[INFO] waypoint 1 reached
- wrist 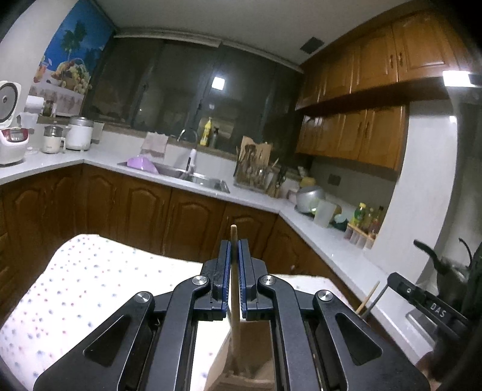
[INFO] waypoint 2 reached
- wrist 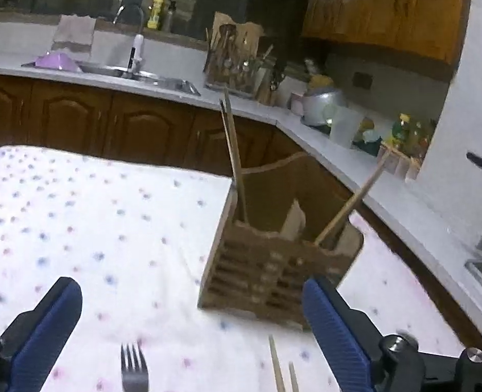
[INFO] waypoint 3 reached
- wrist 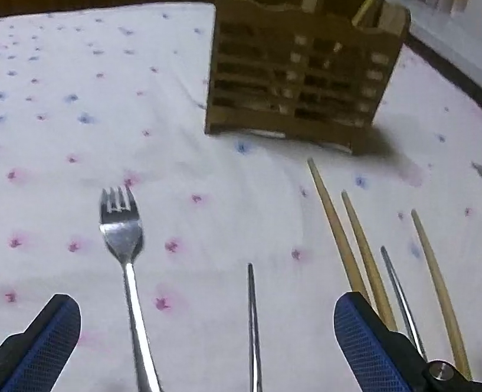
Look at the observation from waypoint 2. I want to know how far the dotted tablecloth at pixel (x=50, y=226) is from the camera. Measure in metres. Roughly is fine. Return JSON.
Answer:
{"result_m": 0.4}
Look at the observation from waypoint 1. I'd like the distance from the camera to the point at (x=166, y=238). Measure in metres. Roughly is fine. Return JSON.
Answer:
{"result_m": 1.2}
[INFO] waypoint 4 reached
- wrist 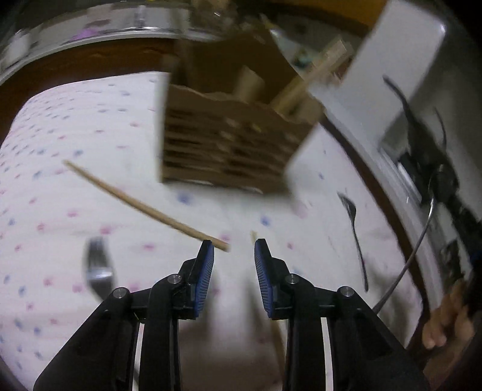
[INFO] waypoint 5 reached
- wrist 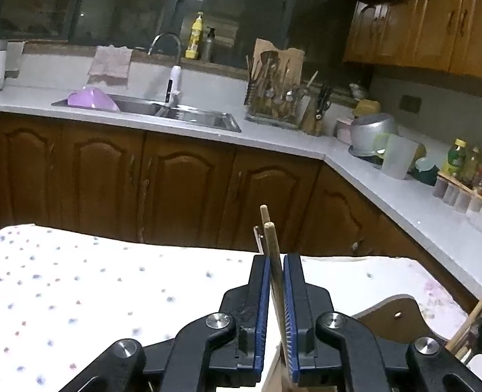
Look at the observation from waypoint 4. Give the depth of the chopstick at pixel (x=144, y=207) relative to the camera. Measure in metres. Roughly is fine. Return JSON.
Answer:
{"result_m": 0.2}
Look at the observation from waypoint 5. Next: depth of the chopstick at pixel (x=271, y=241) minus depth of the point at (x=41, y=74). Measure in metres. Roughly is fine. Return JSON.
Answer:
{"result_m": -1.2}
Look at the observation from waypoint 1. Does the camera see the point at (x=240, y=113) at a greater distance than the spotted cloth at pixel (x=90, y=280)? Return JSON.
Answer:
{"result": true}
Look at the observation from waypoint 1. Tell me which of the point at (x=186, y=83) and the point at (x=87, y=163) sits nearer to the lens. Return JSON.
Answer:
{"result": "point at (x=87, y=163)"}
